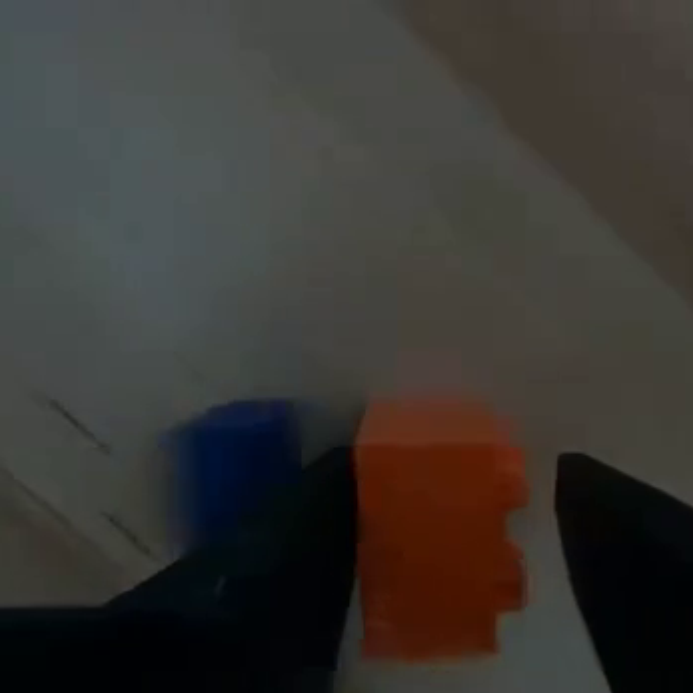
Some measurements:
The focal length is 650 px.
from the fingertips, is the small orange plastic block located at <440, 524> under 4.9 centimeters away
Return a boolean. True
